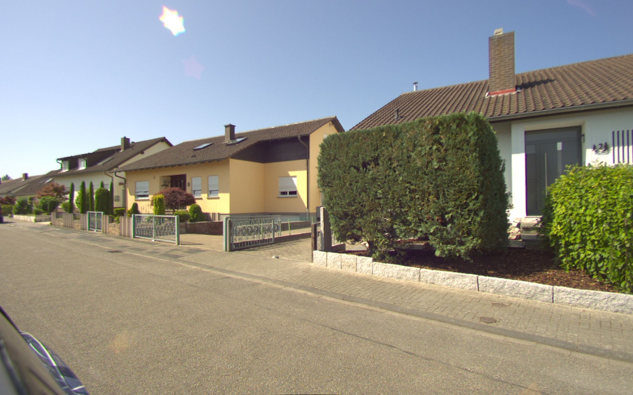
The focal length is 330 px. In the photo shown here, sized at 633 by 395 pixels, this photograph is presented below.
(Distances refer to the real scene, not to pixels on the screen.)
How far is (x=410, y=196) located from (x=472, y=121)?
163cm

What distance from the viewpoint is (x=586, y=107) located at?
27.1ft

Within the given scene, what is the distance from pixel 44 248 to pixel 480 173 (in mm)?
14169

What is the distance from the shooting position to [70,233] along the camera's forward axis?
18.5 metres

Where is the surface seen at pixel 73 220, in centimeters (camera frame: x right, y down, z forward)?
(-1502, 148, 2074)

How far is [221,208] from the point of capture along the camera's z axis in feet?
64.9

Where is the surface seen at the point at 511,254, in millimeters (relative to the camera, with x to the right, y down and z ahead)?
(3789, 1077, 6241)

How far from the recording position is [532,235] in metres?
7.36

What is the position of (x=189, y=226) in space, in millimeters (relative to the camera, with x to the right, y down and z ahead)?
(-6327, 1534, 17053)

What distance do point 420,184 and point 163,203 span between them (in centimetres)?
1460

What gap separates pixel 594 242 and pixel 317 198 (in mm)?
16355

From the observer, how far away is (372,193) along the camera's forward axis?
6750 mm

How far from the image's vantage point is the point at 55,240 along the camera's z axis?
15.1 metres

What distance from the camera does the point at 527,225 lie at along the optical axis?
7.87 m

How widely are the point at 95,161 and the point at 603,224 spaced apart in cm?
4368

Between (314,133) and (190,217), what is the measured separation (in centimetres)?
893

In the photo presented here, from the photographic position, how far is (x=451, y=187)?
566cm

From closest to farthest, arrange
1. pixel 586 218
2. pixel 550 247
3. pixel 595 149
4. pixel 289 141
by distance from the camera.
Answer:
pixel 586 218 < pixel 550 247 < pixel 595 149 < pixel 289 141

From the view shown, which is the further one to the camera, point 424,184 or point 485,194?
point 424,184

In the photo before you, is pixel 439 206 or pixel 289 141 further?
pixel 289 141

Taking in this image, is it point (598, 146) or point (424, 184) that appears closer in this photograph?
point (424, 184)

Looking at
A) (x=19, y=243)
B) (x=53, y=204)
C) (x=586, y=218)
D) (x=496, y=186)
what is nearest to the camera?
(x=586, y=218)

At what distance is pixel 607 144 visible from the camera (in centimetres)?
823
